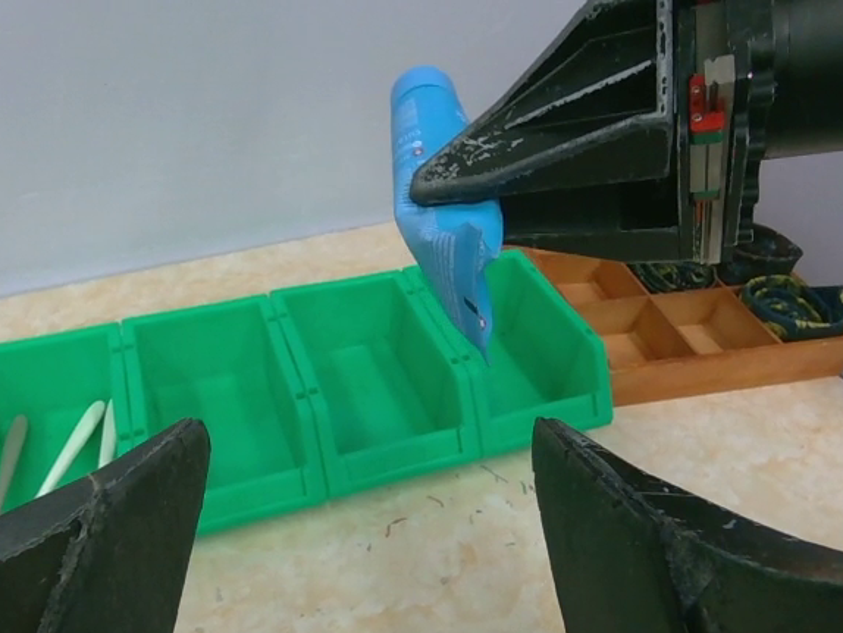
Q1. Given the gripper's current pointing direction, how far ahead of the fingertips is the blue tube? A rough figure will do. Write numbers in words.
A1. six centimetres

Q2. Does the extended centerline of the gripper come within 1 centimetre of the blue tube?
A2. no

